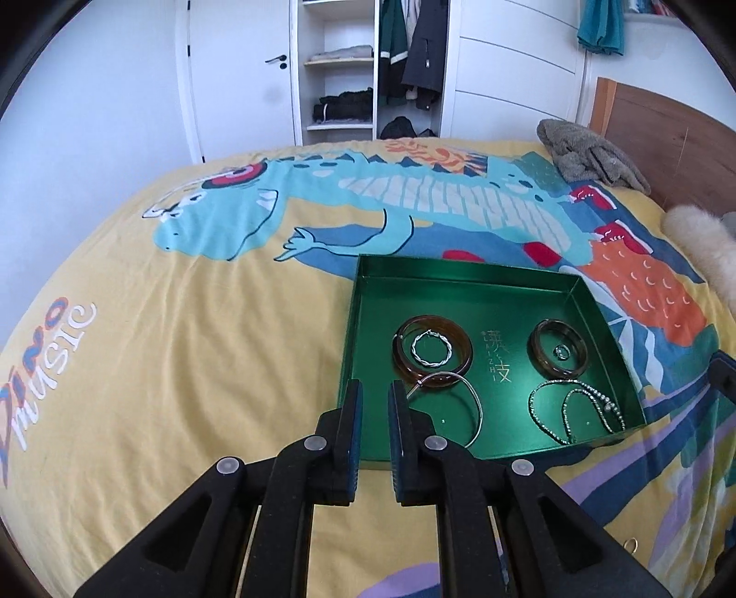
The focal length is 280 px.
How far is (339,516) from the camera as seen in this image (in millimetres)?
167

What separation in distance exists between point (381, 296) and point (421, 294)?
46 mm

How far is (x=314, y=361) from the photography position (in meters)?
0.257

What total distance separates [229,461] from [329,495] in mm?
30

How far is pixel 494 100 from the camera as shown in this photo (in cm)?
98.7

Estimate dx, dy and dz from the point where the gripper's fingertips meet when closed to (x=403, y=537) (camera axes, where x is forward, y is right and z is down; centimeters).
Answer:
(2.6, 2.1, 12.7)

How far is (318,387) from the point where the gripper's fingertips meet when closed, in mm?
123

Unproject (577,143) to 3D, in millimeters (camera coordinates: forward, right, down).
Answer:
(513, 546, -457)

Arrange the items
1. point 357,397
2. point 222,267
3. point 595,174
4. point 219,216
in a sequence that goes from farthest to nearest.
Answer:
point 595,174, point 219,216, point 222,267, point 357,397

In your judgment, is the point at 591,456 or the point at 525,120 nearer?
the point at 591,456

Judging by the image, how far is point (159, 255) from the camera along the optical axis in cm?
37.2

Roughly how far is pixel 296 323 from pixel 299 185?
378 mm

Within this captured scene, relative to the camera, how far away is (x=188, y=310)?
0.287 meters

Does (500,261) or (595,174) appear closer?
(500,261)

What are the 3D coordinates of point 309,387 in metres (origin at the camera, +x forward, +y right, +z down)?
(0.238, -0.057, 0.065)

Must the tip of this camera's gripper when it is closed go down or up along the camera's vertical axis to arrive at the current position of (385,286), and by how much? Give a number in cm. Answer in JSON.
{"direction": "up", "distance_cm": 6.5}

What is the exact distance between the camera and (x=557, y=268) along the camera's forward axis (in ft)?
1.134

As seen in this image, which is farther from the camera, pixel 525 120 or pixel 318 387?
pixel 525 120

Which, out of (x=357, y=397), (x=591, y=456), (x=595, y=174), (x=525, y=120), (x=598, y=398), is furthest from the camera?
(x=525, y=120)

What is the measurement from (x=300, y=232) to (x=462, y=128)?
1197 mm

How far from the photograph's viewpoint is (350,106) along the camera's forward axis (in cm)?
119.4

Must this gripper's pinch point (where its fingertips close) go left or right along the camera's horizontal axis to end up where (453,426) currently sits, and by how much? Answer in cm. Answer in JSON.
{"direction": "right", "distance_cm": 6.6}

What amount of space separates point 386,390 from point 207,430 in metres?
0.164

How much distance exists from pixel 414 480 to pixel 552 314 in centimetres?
31.9

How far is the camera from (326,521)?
16.4 centimetres

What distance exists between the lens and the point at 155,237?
420mm

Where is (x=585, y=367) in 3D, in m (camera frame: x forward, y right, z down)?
(0.238, 0.226, 0.058)
